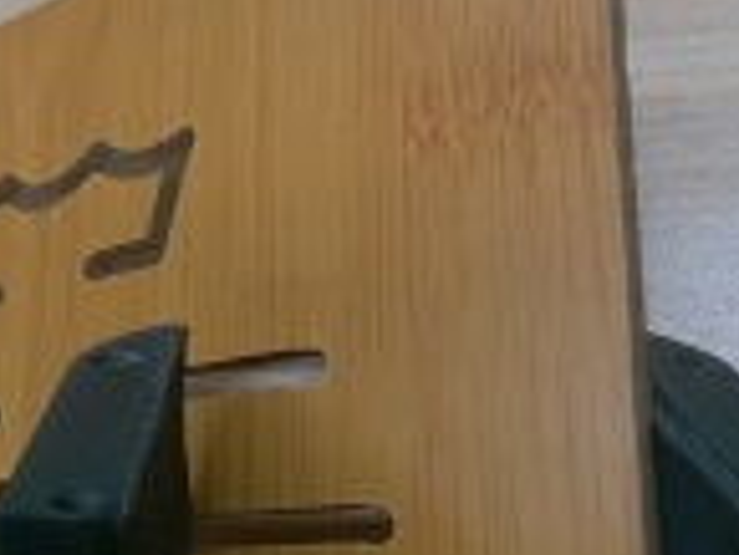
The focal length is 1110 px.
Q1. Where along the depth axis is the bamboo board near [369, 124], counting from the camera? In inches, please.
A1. 3.8in

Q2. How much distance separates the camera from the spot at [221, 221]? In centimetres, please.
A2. 10.7cm

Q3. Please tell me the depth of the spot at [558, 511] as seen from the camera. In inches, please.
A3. 3.2in

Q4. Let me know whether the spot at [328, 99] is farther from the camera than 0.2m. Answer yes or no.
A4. no

